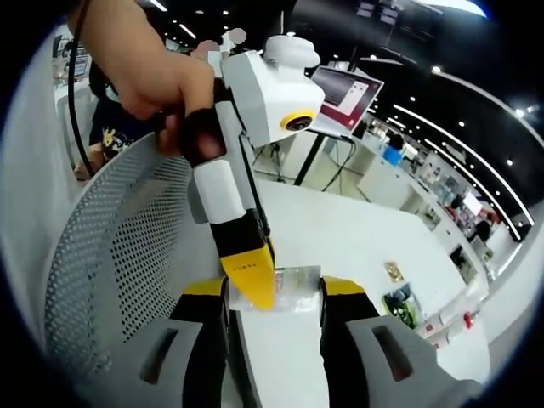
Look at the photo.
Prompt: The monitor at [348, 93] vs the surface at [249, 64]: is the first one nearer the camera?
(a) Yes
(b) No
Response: b

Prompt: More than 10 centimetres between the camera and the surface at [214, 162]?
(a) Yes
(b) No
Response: b

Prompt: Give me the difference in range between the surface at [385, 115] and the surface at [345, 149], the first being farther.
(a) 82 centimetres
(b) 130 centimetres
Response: a

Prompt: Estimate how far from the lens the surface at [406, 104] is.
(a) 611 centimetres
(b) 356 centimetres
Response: b

